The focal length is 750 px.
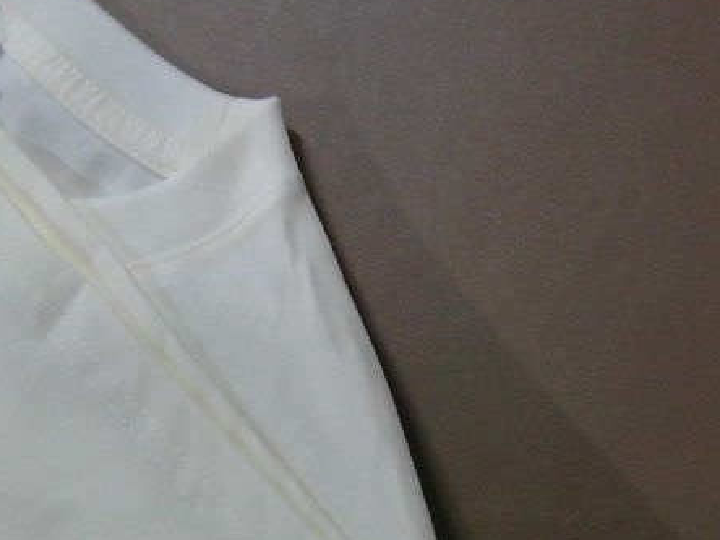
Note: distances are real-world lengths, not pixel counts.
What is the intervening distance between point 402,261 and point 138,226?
76mm

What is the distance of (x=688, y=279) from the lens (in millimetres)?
184

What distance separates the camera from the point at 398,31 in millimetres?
209

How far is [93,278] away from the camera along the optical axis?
21.4cm

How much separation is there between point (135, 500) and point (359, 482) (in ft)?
0.208

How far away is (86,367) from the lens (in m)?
0.211

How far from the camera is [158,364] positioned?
0.207 meters

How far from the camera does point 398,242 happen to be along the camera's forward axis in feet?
0.658

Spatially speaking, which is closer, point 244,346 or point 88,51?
point 244,346

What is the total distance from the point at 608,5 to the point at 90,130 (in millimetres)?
148

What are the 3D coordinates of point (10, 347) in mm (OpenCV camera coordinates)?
(-100, 22, 217)

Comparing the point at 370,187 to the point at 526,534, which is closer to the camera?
the point at 526,534

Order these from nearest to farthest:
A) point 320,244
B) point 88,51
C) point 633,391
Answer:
1. point 633,391
2. point 320,244
3. point 88,51

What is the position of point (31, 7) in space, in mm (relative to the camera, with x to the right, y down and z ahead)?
(-99, -79, 234)

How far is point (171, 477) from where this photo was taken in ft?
0.664

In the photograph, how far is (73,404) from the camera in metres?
0.211

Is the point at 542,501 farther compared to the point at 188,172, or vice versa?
the point at 188,172

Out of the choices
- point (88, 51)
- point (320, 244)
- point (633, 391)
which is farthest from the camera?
point (88, 51)

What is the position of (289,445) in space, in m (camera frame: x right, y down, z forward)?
(-0.018, 0.046, 0.195)

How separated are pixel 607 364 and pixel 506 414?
0.092 feet

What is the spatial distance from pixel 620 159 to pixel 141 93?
0.135m

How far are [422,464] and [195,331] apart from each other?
2.80 inches

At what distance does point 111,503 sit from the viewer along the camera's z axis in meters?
0.205
